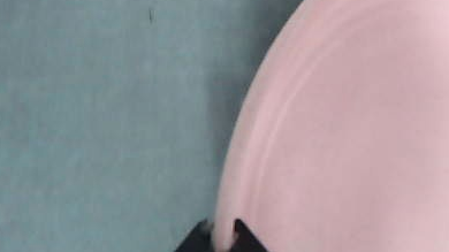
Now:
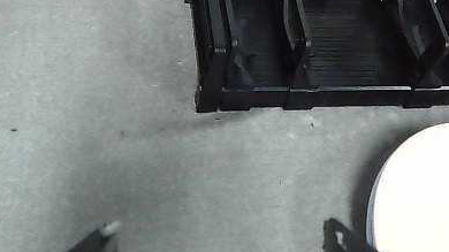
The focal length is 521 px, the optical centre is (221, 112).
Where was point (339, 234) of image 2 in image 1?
on the gripper
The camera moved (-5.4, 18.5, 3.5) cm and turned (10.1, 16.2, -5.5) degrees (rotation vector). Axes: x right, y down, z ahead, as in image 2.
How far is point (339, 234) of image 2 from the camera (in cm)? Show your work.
Same point in image 1: it moves with the camera, so can't triangulate
Depth by eye ≈ 11.2 cm
